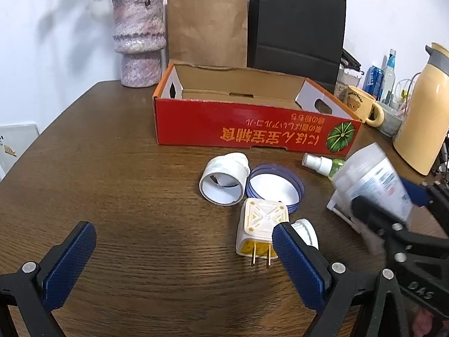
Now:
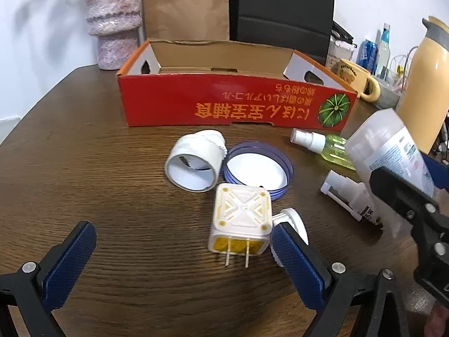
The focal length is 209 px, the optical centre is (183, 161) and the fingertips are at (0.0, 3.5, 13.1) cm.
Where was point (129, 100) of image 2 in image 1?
[161, 121]
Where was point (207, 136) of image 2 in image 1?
[236, 158]
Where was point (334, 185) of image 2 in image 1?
[339, 202]
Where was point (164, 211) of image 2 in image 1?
[197, 221]
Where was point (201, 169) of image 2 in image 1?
[227, 186]
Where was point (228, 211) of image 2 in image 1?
[255, 220]
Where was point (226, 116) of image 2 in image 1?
[247, 140]
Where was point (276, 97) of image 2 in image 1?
[291, 125]
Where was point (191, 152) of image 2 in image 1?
[224, 171]
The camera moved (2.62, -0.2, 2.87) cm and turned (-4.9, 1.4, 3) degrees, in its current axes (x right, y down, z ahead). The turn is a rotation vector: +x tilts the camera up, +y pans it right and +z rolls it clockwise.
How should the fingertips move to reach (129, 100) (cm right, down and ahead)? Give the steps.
In image 1: (161, 121)
Lens distortion: too large to triangulate
Depth ≈ 23.0 cm
Right of the camera ≈ -6.3 cm
Down from the camera ≈ -7.0 cm
From the fingertips = (right, down, depth) − fingertips = (-6.3, -7.0, 23.0) − (0.0, 3.5, 13.1) = (-6.3, -10.5, 9.9) cm
Between the fingers? no
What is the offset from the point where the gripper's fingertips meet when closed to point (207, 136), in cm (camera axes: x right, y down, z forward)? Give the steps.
In image 1: (236, 158)
Lens distortion: small
Without the rotation = (236, 158) rotated by (4.9, -1.4, -3) degrees = (230, 137)
Shift in x = 230 − 207 = 23 px
Pixels from centre = 230 − 183 = 47 px
Depth = (focal length × move right − pixels from centre × move ahead) / shift = (209 × 2.62 − 47 × 2.87) / 23 = (547.58 − 134.89) / 23 = 412.69 / 23 = 17.9 cm
Right of the camera = (x − centre x) × depth / focal length = (207 − 183) × 17.9 / 209 = 2.1 cm
Down from the camera = (y − centre y) × depth / focal length = (136 − 161) × 17.9 / 209 = -2.1 cm
From the fingertips = (right, down, depth) − fingertips = (2.1, -2.1, 17.9) − (0.0, 3.5, 13.1) = (2.1, -5.6, 4.8) cm
Between the fingers? no
